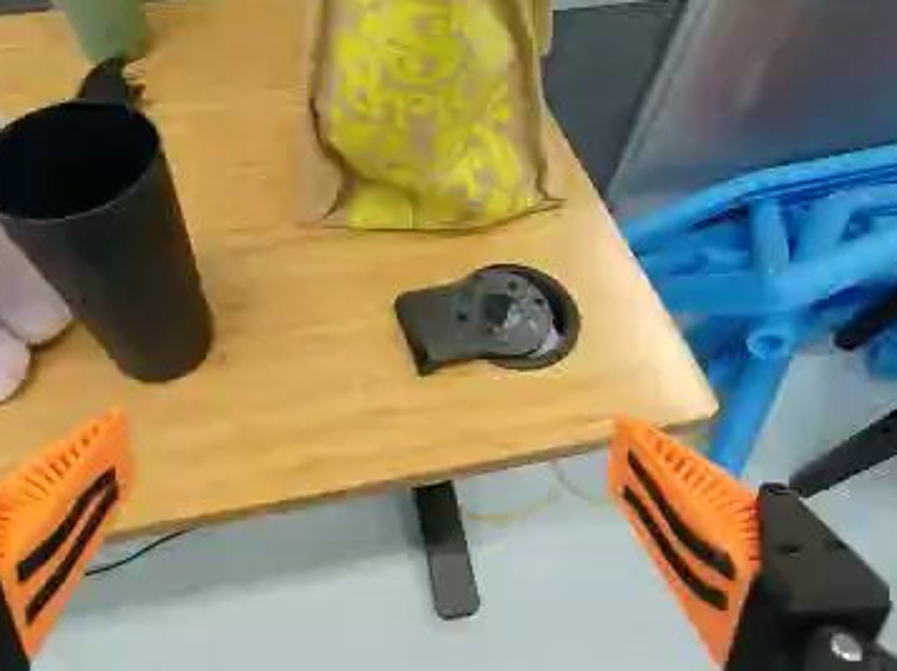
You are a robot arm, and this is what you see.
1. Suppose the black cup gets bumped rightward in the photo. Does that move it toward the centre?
Yes
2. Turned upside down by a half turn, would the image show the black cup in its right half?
Yes
